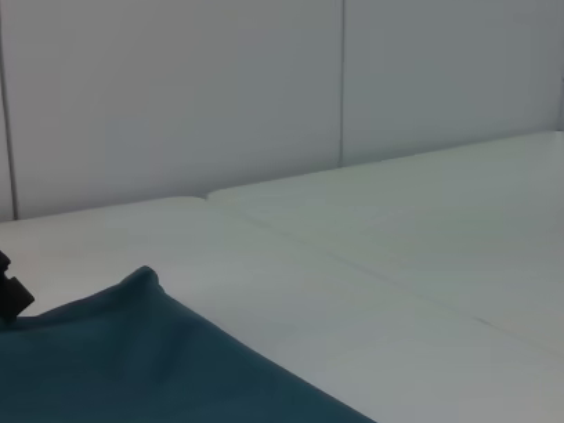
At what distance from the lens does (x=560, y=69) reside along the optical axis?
118.3cm

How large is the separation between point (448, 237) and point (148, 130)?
0.341 metres

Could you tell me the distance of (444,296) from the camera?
2.008 ft

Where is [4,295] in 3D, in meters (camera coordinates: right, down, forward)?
(-0.172, 0.052, 0.540)

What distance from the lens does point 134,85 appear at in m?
0.870

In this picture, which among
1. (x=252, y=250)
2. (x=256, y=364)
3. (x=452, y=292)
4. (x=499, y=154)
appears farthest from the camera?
(x=499, y=154)

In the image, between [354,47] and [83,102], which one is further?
[354,47]

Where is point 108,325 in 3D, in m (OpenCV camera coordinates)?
(-0.113, 0.074, 0.559)

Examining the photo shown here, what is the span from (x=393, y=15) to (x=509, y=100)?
0.787 feet

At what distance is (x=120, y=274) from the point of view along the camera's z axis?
67.2 cm

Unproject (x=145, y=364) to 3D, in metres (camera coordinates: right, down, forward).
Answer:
(-0.080, 0.090, 0.507)

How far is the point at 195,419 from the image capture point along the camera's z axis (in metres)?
0.448

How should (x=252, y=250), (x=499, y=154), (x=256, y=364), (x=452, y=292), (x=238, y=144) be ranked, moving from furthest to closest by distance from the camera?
(x=499, y=154)
(x=238, y=144)
(x=252, y=250)
(x=452, y=292)
(x=256, y=364)

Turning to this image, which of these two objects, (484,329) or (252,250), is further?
(252,250)

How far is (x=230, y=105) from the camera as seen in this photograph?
3.059 feet

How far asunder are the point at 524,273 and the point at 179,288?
27.0cm

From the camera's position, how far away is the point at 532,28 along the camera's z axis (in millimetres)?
1136

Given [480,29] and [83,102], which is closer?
[83,102]

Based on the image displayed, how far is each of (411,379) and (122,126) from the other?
489 millimetres

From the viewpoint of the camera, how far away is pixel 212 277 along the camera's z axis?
66.2 cm

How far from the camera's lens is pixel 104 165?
34.44 inches

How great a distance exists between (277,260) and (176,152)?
0.266 meters

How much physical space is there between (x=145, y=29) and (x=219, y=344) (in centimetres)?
43.9
